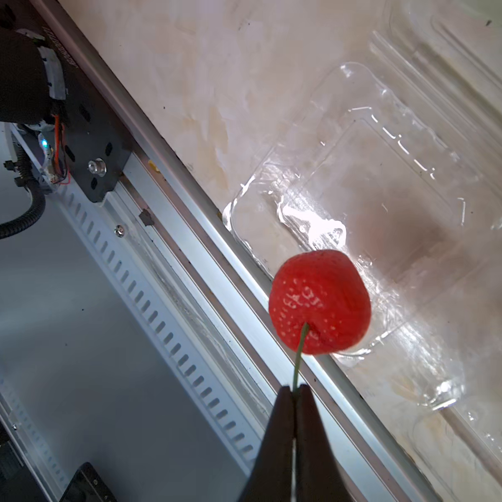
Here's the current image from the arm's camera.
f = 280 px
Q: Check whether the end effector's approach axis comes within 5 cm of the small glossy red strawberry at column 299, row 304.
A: yes
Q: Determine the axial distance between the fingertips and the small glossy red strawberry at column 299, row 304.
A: 2.4 cm from the fingertips.
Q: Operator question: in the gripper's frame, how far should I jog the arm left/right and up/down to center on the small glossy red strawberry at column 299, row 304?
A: It's 0.3 cm right and 2.2 cm up.
